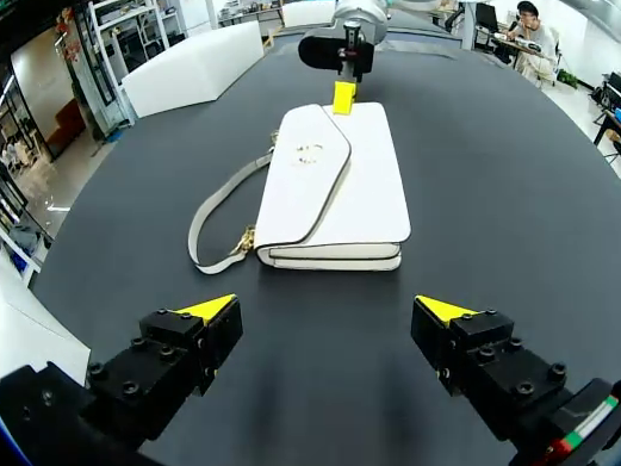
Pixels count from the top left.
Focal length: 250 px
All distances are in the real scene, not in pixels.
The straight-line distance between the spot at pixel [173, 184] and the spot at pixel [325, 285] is 298 millimetres.
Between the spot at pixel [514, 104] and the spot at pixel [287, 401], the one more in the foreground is the spot at pixel [287, 401].
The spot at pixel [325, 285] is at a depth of 239 millimetres.
